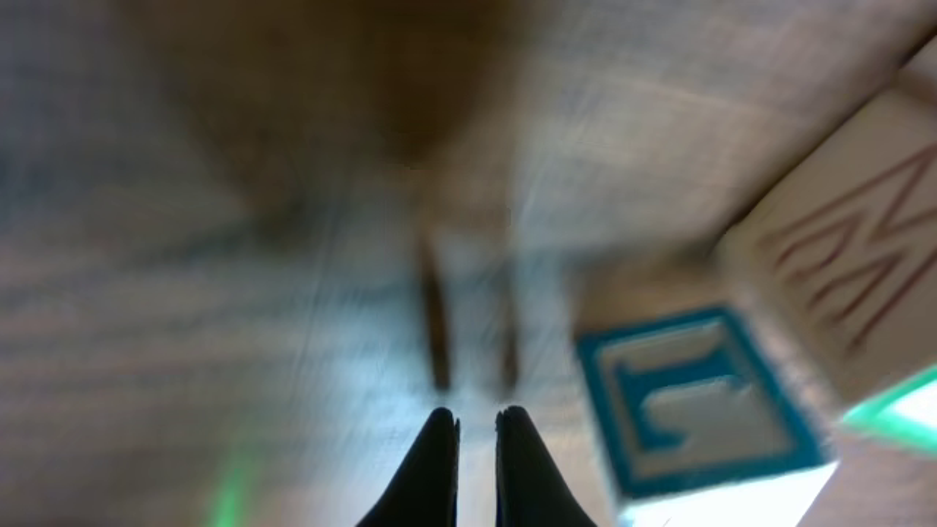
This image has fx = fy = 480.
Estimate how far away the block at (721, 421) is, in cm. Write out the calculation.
Physical span ≈ 2.9 cm
Edge pixels: (606, 451), (793, 404)
Apparent span = √((793 - 606)² + (451 - 404)²) = 193 px
Depth = focal length · physical span / apparent span = 480 · 2.9 / 193 = 7.2 cm
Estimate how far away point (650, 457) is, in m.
0.073
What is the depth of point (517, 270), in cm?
7.4
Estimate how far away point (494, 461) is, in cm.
12.1
